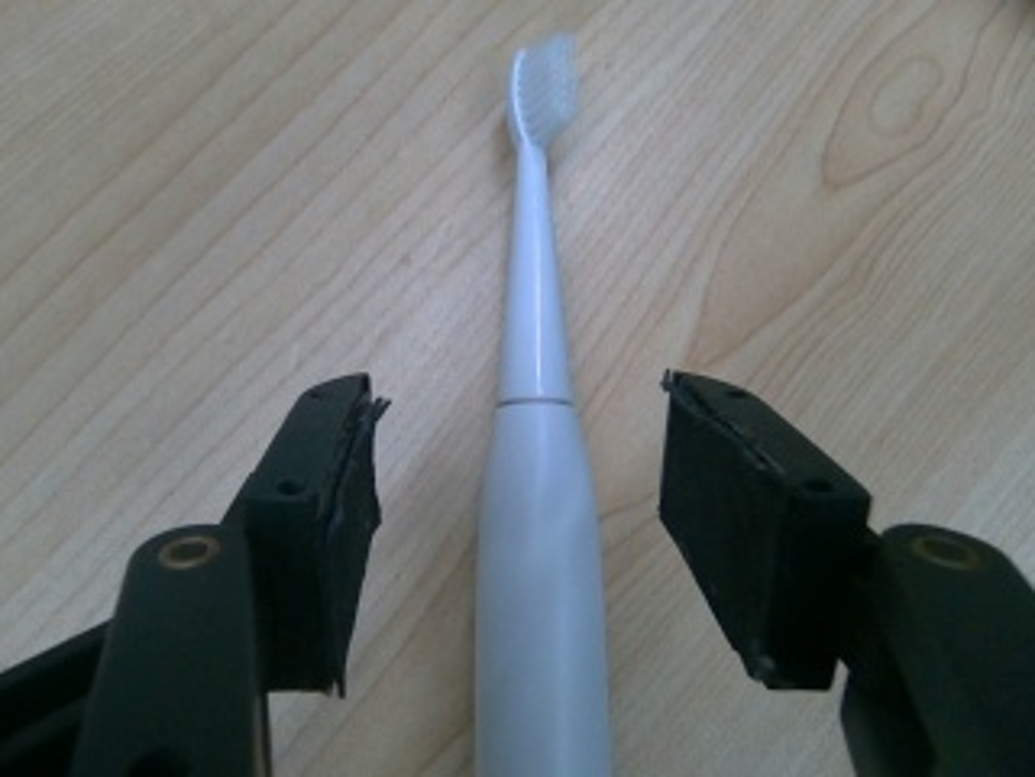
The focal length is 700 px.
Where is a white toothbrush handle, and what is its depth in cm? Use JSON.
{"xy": [538, 587], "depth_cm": 13.1}
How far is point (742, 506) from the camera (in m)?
0.079
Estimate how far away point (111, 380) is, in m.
0.158
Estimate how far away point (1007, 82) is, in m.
0.171
